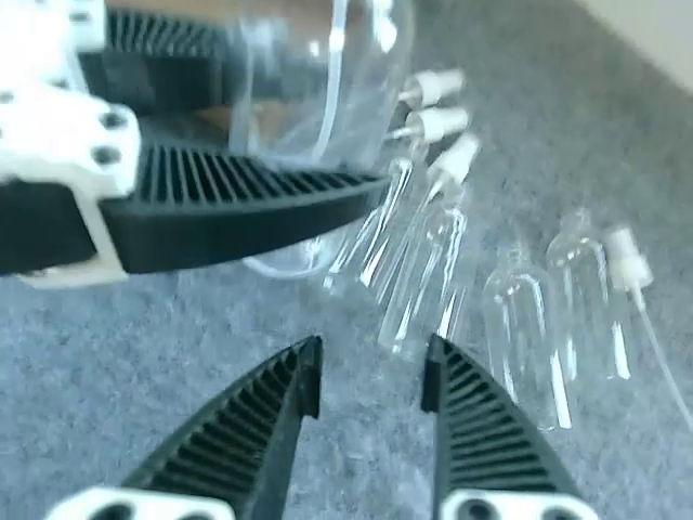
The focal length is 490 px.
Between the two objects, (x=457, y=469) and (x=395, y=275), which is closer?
(x=457, y=469)

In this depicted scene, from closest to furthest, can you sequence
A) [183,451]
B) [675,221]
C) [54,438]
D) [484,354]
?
[183,451], [54,438], [484,354], [675,221]

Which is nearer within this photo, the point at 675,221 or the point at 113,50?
the point at 113,50

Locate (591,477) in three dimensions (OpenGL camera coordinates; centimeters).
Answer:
(12.9, -12.0, -27.0)

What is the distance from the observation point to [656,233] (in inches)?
13.39

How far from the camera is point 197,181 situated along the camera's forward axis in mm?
101

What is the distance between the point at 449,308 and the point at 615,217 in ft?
0.47

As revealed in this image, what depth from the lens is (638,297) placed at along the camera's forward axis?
31.8 centimetres

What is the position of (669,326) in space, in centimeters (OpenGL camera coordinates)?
(20.1, -4.3, -31.6)

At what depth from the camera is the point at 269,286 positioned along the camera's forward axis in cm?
27.0

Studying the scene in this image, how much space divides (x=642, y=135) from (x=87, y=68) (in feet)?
1.24

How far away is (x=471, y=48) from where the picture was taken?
1.196 ft

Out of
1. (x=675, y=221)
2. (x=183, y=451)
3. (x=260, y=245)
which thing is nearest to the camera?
(x=183, y=451)

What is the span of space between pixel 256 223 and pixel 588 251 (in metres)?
0.28

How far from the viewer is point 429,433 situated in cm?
26.0

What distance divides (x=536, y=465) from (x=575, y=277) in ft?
0.83

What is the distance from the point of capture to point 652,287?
0.32 meters

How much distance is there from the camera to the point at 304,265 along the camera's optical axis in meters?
0.28

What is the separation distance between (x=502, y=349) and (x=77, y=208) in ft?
0.80

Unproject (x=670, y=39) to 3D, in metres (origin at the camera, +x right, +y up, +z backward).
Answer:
(0.257, 0.182, -0.400)

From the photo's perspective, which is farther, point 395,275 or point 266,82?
point 395,275

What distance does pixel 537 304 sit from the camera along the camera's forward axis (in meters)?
0.30

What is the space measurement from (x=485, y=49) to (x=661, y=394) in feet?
0.87
